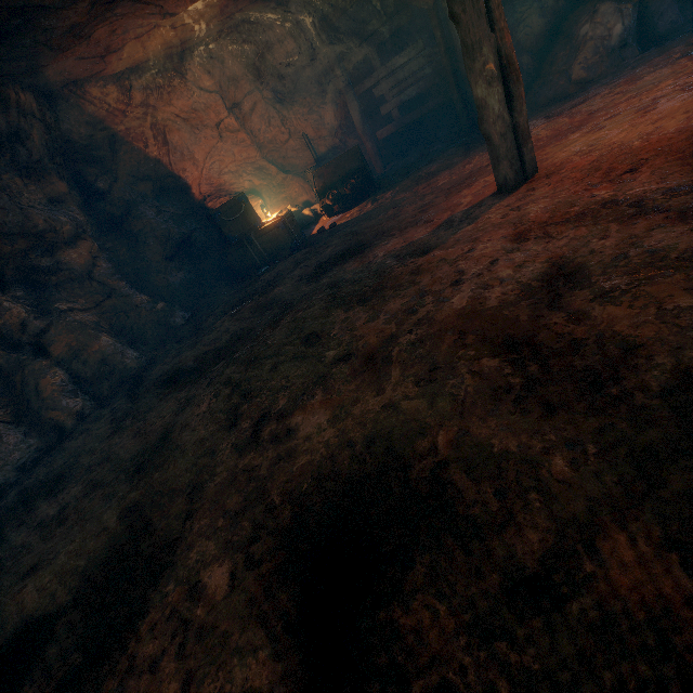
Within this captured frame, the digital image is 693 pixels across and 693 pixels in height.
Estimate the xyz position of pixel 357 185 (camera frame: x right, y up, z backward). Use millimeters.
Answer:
(294, 4155, -8953)

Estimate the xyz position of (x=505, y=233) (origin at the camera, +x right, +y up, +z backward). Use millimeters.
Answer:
(1695, 1209, -3703)

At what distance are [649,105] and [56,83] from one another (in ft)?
34.2

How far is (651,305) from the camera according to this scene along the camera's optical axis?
1980 mm

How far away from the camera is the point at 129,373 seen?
6684 mm

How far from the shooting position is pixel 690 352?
1.69 meters

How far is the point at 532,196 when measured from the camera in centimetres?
419

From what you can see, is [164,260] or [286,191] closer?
[164,260]

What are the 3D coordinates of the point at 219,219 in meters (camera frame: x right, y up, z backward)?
(-3.08, 3.08, -8.40)

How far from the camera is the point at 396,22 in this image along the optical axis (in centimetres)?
877

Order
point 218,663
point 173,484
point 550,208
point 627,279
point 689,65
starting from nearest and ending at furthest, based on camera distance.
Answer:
point 218,663, point 627,279, point 173,484, point 550,208, point 689,65

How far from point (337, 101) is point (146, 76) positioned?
545 cm

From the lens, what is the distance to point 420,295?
11.0ft

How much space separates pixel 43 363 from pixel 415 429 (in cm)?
688

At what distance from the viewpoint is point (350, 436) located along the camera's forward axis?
2387 millimetres

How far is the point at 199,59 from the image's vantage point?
30.2 ft

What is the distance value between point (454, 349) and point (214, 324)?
5508mm

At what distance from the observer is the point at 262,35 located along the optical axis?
9.71m

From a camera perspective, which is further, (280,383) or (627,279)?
(280,383)

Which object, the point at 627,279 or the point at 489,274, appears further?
the point at 489,274

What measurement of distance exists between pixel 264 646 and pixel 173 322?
25.4 feet

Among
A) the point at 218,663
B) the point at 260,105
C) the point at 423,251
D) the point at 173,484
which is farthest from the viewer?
the point at 260,105

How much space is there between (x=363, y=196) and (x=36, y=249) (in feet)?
24.1
